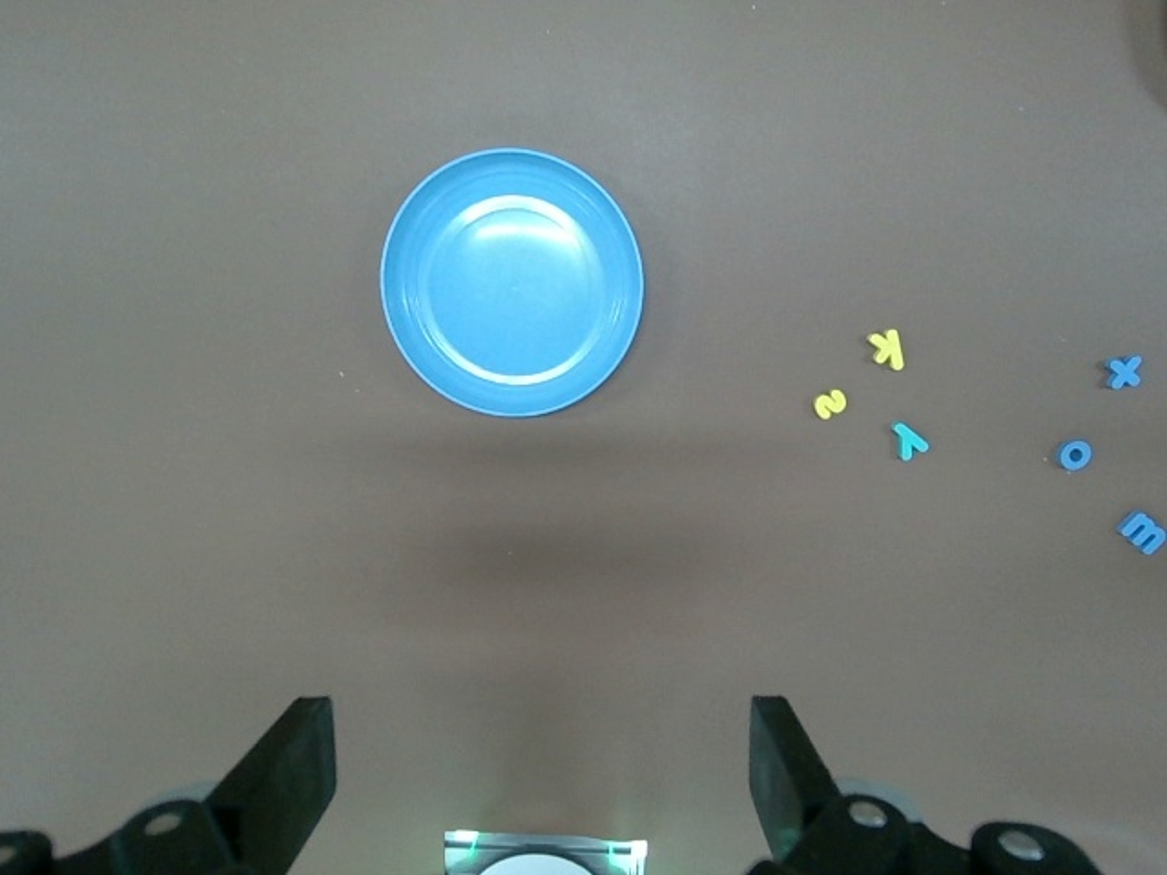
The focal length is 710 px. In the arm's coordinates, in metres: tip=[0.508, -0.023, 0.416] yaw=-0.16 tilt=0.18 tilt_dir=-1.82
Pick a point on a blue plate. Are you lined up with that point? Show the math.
Blue plate: at (513, 274)
Going straight down, the gripper lands at: (583, 390)
Offset right in the picture ≈ -0.054 m
Offset up in the picture ≈ 0.088 m
Picture right, in the arm's axes = (cos(yaw), sin(yaw)) = (cos(-0.16), sin(-0.16)) = (0.987, -0.159)
Picture up, in the arm's axes = (-sin(yaw), cos(yaw)) = (0.159, 0.987)
Move = offset right × picture right + offset up × picture up = -0.054 × (0.987, -0.159) + 0.088 × (0.159, 0.987) = (-0.039, 0.095) m
New position = tip + move = (0.508, -0.023) + (-0.039, 0.095) = (0.469, 0.072) m
Length of the move = √((-0.039)² + 0.095²) = 0.103 m
Lined up (within 0.02 m)? 0.103 ≥ 0.02, so no
